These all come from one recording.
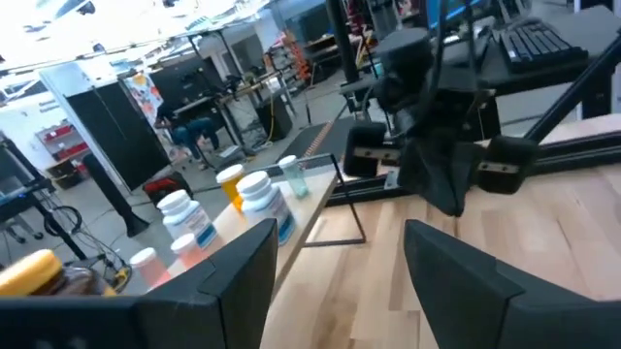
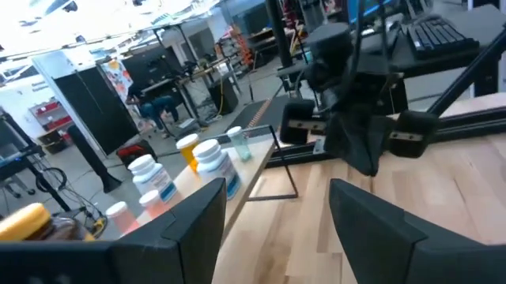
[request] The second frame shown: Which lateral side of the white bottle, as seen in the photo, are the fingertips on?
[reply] Right
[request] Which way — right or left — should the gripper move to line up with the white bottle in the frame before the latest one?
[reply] Left
